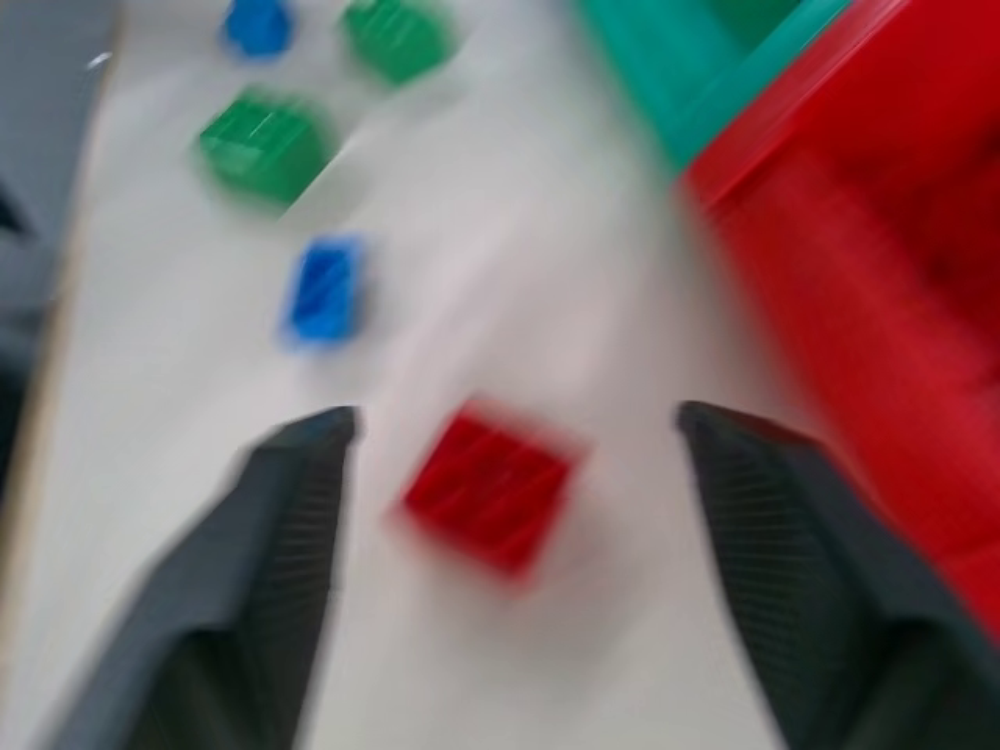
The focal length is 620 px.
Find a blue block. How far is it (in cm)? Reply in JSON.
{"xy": [324, 313], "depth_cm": 18.0}
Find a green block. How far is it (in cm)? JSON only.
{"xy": [272, 141], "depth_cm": 20.6}
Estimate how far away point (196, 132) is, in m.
0.25
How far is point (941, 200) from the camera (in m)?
0.16
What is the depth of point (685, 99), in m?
0.18
